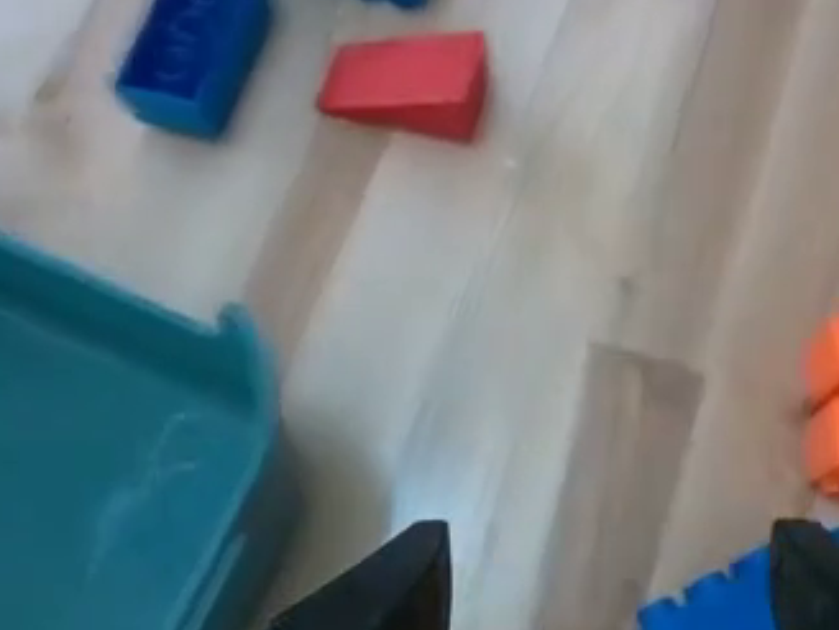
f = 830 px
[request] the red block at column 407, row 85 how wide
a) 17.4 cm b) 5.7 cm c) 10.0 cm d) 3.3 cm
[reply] d) 3.3 cm
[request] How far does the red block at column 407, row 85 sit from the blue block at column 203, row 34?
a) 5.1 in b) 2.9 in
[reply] b) 2.9 in
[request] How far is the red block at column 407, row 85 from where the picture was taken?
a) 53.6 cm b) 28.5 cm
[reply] b) 28.5 cm
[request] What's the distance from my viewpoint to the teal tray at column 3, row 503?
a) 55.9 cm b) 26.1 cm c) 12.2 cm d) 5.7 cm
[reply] b) 26.1 cm
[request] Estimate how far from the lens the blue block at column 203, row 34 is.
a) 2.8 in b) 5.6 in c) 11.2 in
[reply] c) 11.2 in
